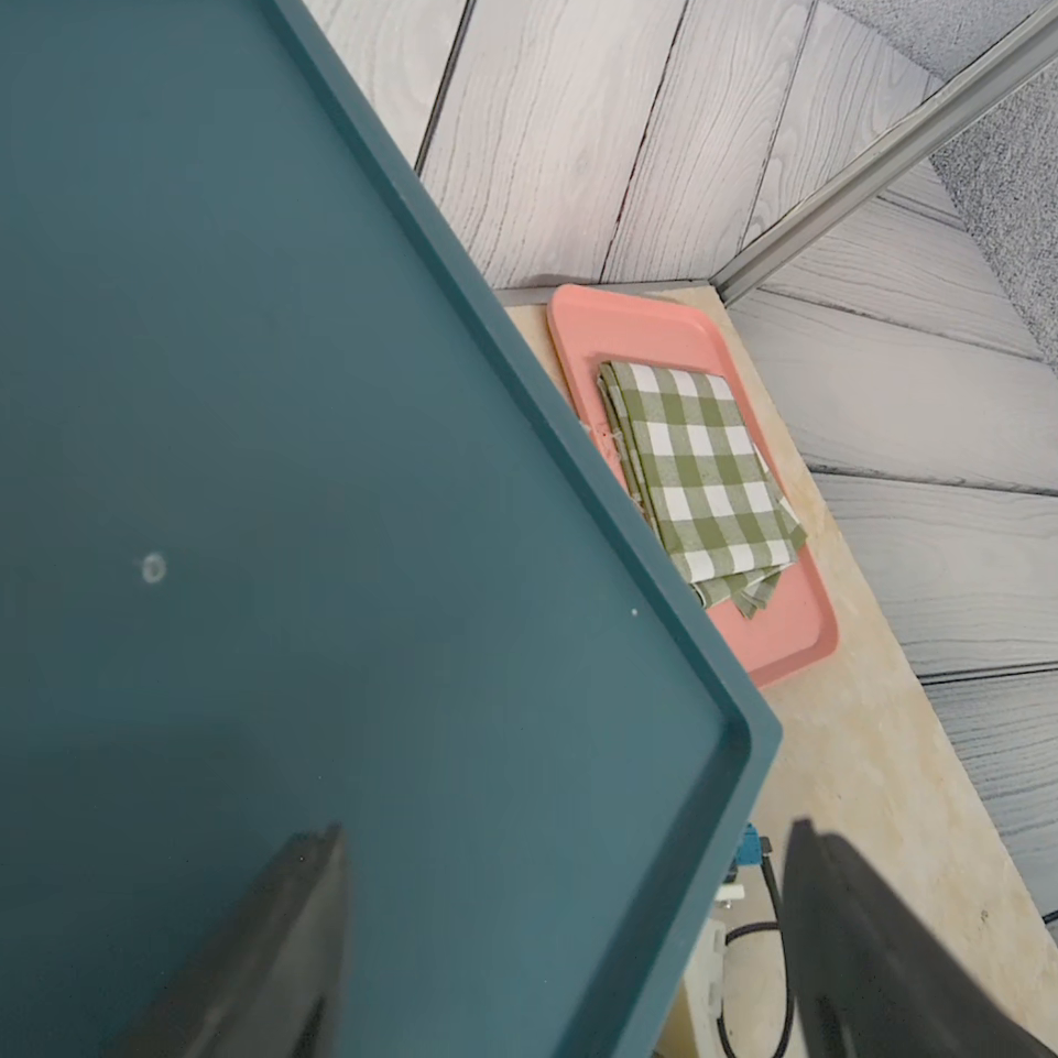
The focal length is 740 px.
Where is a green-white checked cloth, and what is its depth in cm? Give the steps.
Position in the image: (700, 482)
Endpoints: (641, 363), (764, 603)
Apparent span = sqrt((764 - 641)^2 + (603 - 363)^2) = 270 px
Actual span: about 19.2 cm
Depth = focal length * actual span / apparent span = 740 * 19.2 / 270 = 52.6 cm
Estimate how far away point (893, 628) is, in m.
0.737
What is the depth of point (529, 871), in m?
0.113
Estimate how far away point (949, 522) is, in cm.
69.3
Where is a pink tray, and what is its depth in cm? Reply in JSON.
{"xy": [604, 326], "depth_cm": 57.3}
